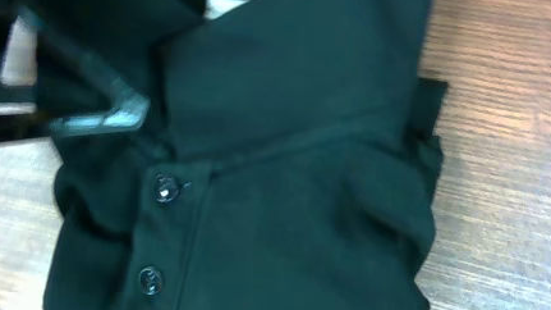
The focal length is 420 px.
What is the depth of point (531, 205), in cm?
20.1
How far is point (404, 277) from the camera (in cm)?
18.5
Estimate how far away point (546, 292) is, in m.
0.207
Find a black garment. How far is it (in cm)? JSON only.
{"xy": [248, 232], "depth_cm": 18.6}
